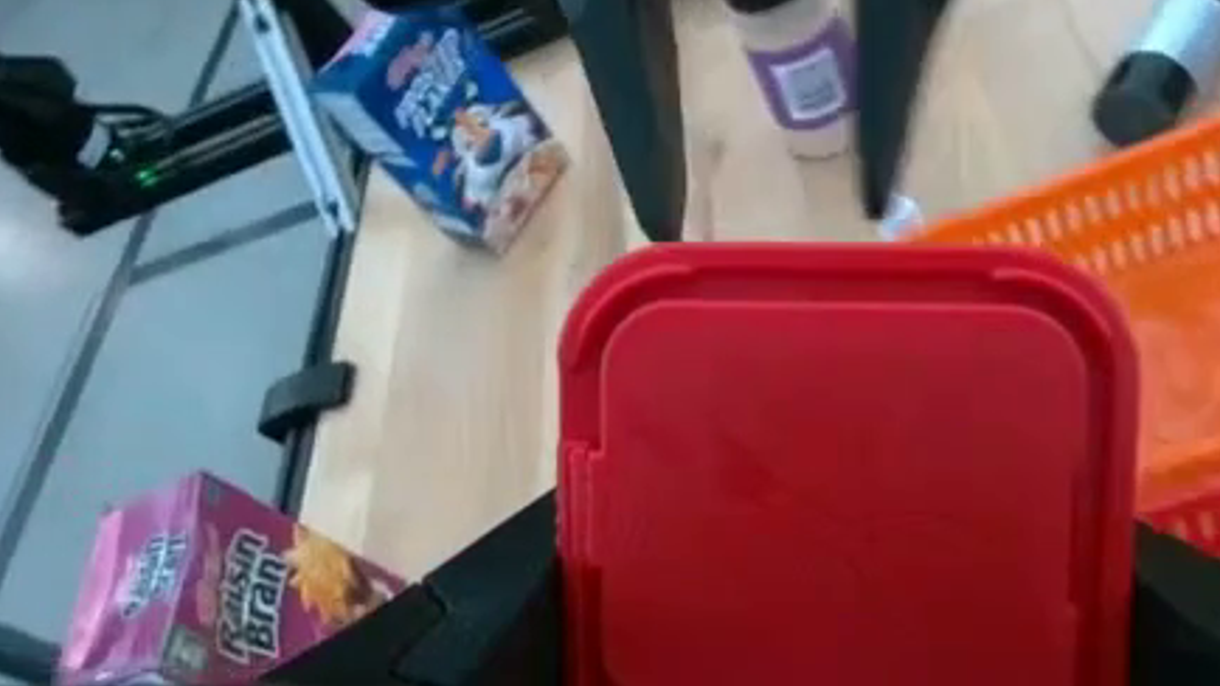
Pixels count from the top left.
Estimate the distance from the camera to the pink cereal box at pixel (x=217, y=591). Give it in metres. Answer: 0.30 m
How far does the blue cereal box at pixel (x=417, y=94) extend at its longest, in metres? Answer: 0.13 m
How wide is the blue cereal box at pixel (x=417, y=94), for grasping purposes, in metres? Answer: 0.08 m
